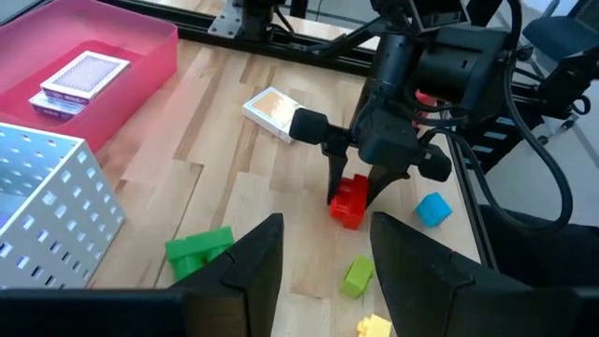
Suppose the light blue brick at pixel (433, 210) gets nudged to the right in the picture; would it end up more centred? No
Picture a shutter sliding up over the image from the bottom. Which gets covered first: the green brick at pixel (360, 271) or the light blue brick at pixel (433, 210)? The green brick
Would a gripper entering from the right border of the photo reach the light blue brick at pixel (433, 210) sooner than one entering from the left border? Yes
